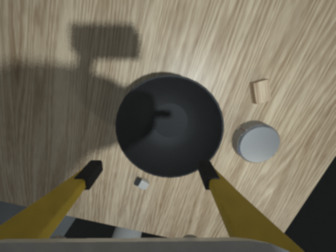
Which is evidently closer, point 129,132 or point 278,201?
point 129,132

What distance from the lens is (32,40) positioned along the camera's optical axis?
0.30m

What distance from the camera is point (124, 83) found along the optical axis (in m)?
0.32

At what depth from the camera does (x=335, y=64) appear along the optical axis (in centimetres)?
30.0

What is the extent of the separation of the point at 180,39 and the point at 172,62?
1.61 inches

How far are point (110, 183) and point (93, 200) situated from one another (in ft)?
0.24

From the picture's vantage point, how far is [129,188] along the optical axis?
1.293 ft

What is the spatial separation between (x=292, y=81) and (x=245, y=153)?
0.17 metres

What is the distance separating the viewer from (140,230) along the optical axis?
43.5 centimetres

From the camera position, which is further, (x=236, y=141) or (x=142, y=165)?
(x=236, y=141)

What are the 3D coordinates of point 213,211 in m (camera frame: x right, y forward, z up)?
(0.117, 0.411, -0.224)

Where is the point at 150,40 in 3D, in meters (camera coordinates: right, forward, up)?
(-0.032, 0.294, 0.158)

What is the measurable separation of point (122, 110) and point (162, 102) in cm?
8.7

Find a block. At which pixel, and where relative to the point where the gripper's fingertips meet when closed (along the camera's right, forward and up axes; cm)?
(260, 91), offset (18.9, 18.0, 9.6)

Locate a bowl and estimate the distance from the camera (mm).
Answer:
(169, 126), 339 mm

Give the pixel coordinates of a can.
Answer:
(256, 142)

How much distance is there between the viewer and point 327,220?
139.0cm

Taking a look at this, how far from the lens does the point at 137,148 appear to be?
1.037 ft

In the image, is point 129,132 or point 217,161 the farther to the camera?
point 217,161

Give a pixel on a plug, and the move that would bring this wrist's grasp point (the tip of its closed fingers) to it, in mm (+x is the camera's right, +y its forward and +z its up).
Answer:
(142, 183), offset (-48, 252, -105)

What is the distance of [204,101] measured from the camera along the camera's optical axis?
286 millimetres
